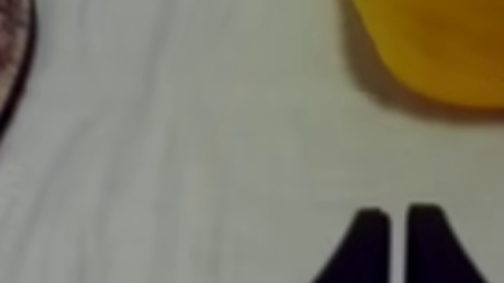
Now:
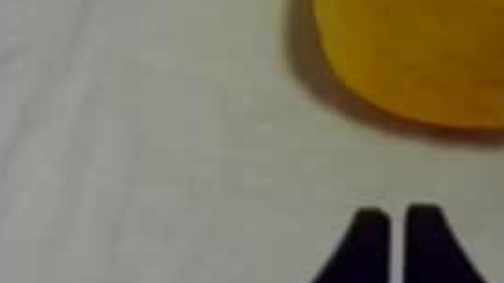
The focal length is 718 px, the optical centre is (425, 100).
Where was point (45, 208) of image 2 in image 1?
[143, 259]
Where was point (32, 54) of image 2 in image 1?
[107, 119]
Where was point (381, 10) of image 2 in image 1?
[418, 11]
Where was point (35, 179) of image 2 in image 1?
[130, 234]
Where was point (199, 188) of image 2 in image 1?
[285, 213]
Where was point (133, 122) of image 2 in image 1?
[213, 163]
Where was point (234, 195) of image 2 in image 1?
[319, 213]
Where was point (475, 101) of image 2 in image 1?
out of view
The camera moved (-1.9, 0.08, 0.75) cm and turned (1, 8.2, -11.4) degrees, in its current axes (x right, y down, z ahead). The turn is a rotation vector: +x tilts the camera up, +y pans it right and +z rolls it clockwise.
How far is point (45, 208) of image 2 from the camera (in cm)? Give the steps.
Same point in image 1: (143, 259)
Lens distortion: too large to triangulate
Depth by eye ≈ 25.9 cm
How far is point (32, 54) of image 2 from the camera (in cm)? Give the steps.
Same point in image 1: (107, 119)
Lens distortion: too large to triangulate
Depth by eye ≈ 30.4 cm
